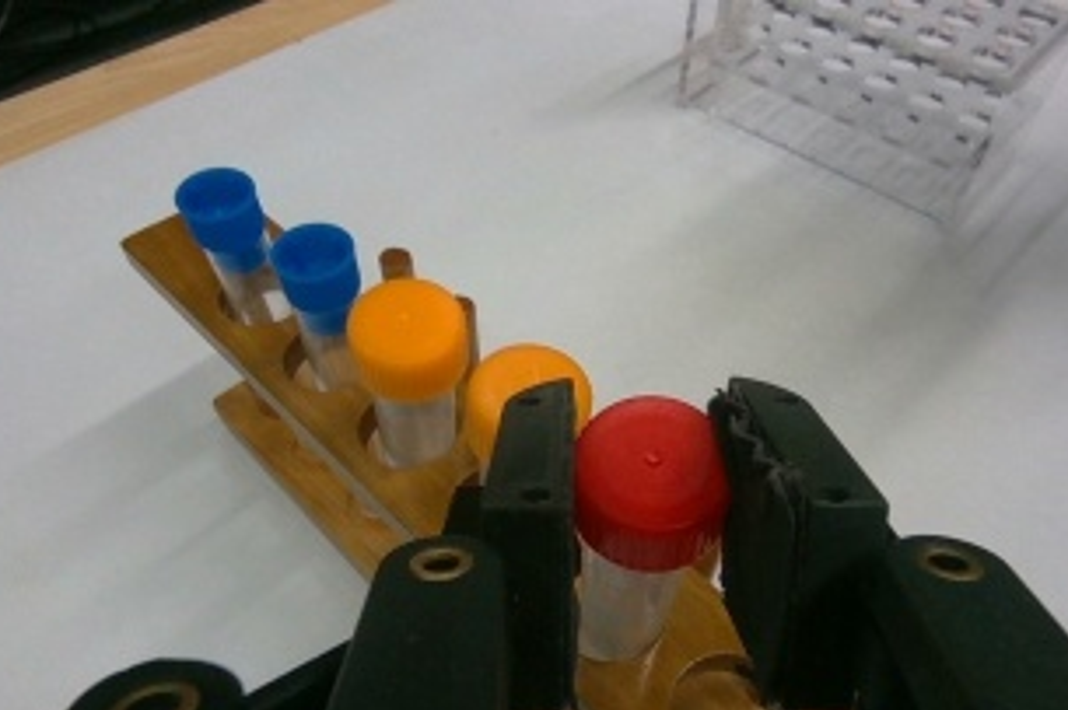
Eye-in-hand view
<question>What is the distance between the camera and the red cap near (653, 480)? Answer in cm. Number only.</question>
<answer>9.0</answer>
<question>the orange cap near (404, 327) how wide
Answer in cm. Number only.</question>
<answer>2.1</answer>
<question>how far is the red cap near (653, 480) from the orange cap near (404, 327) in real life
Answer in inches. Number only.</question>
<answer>2.5</answer>
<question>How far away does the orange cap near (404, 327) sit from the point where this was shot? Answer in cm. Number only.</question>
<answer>13.4</answer>
